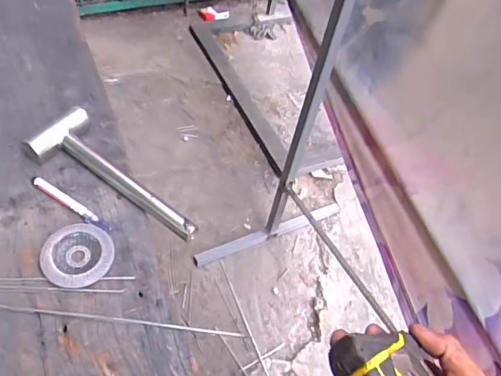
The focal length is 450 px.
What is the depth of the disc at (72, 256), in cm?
53.4
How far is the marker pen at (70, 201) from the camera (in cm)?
57.8
